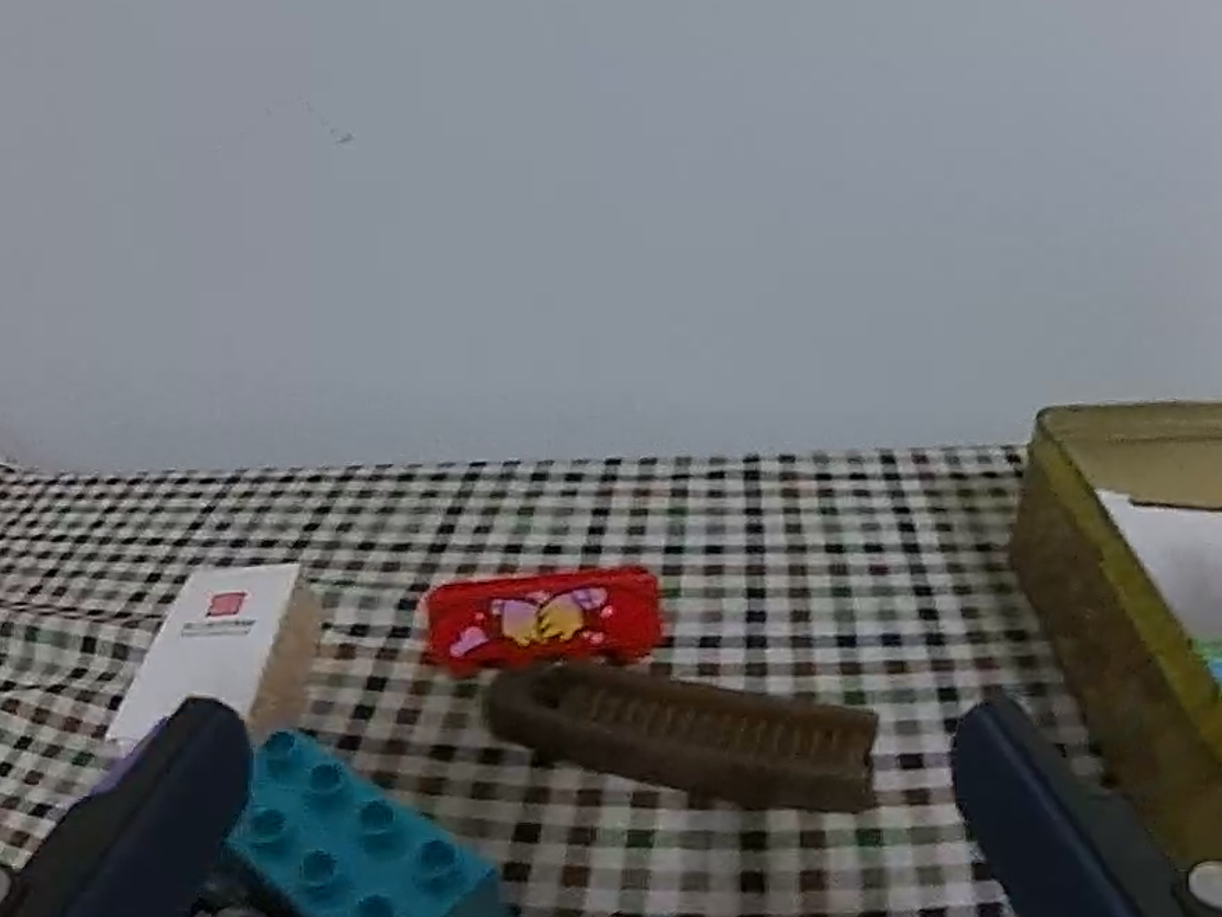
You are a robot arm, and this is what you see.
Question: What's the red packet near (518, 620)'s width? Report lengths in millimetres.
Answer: I'd put it at 22 mm.

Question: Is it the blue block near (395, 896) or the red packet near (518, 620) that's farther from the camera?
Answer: Probably the red packet.

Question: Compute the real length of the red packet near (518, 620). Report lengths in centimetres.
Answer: I'd put the red packet near (518, 620) at 6.2 cm.

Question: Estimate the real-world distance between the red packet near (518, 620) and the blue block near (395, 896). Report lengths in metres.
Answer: Just about 0.096 m.

